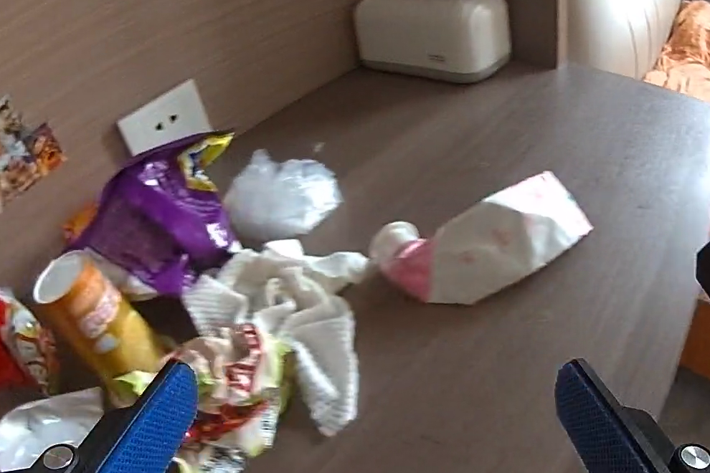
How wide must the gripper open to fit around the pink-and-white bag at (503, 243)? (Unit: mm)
49 millimeters, roughly.
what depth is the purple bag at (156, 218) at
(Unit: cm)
Approximately 23.3 centimeters.
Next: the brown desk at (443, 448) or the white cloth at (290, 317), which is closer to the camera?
The brown desk.
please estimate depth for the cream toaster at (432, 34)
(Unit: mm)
The depth is 431 millimeters.
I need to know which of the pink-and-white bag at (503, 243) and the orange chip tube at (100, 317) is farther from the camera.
The pink-and-white bag is farther.
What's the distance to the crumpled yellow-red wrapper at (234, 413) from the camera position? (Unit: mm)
I'd say 164 millimeters.
